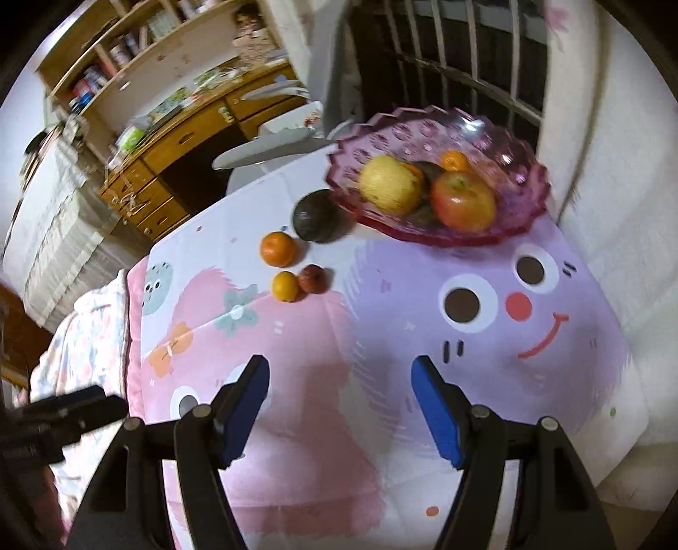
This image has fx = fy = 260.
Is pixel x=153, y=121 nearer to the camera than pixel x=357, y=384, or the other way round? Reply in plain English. Pixel x=357, y=384.
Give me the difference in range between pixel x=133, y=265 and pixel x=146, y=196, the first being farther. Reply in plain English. 0.173 metres more distance.
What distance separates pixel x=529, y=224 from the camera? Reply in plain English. About 0.192 metres.
